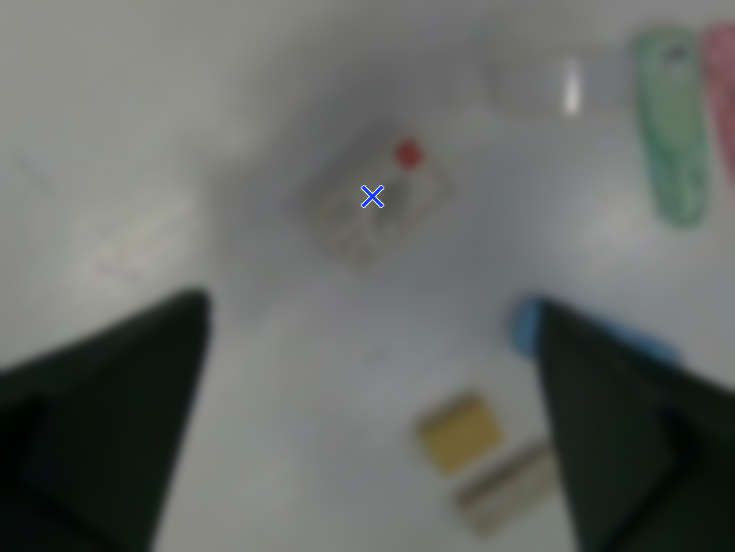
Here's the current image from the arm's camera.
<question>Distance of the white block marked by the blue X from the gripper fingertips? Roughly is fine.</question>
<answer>0.09 meters</answer>
